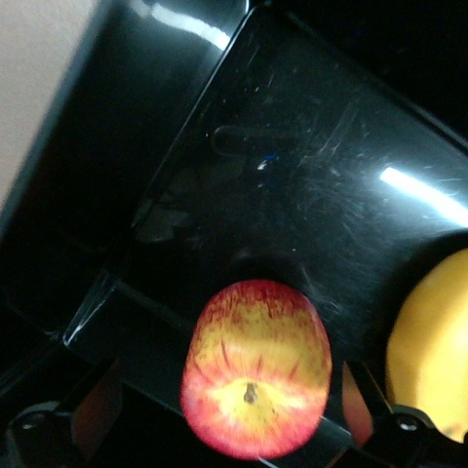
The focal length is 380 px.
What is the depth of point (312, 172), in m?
0.194
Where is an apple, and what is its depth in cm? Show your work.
Location: (254, 371)
Edges: (188, 353), (328, 388)
Size in pixels = sqrt((328 - 188)^2 + (388 - 353)^2) = 144 px
Physical size: about 6.0 cm
Depth = focal length * physical size / size in pixels = 380 * 6.0 / 144 = 15.8 cm
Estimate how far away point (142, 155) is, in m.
0.167
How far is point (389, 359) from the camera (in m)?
0.200
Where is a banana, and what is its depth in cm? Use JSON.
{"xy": [457, 332], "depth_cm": 17.3}
